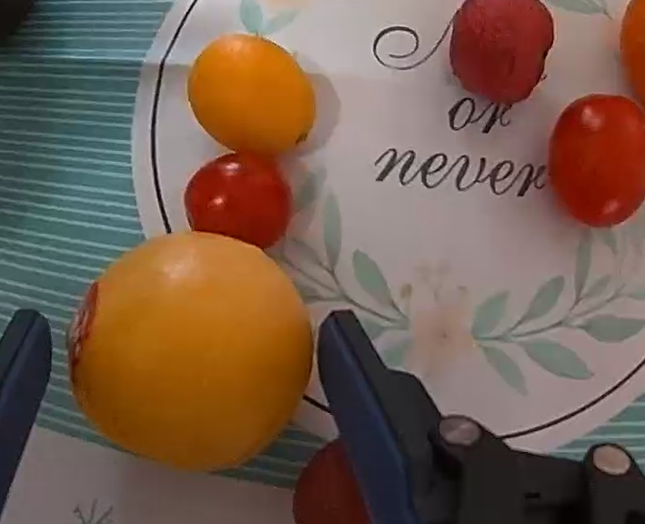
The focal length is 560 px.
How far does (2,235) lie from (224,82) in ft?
0.29

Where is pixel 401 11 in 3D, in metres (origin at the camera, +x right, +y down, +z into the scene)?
(0.030, -0.081, 0.171)

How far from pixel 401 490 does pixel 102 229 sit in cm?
11.9

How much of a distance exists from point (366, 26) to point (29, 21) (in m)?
0.12

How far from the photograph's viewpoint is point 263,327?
10.9 cm

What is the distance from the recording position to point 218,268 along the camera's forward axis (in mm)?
110

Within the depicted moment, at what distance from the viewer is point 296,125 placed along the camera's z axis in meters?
0.14

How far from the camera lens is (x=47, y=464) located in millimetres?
141

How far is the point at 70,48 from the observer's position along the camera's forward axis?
0.557 feet

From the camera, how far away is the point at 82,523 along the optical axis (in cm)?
13.8

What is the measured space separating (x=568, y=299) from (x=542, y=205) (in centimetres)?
2.8

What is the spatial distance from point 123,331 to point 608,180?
12.5 cm

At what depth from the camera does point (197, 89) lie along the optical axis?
14.2cm

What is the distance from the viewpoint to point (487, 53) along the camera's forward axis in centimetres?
14.0

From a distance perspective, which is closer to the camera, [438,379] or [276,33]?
[438,379]

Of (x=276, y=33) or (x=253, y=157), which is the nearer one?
(x=253, y=157)

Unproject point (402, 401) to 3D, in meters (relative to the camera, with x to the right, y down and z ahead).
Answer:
(0.015, 0.024, 0.095)

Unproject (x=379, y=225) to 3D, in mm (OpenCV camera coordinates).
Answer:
(16, -10, 156)

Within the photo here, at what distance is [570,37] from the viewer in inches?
6.67

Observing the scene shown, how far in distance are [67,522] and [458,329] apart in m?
0.12

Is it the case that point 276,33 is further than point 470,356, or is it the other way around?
point 276,33
